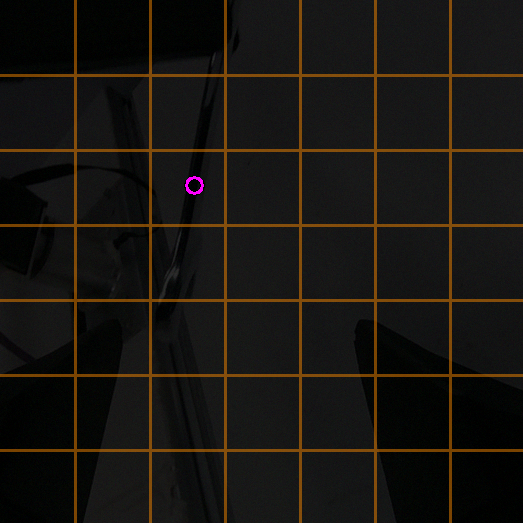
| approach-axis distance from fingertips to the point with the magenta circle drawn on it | 2.2 cm |
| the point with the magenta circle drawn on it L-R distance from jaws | 1.2 cm left |
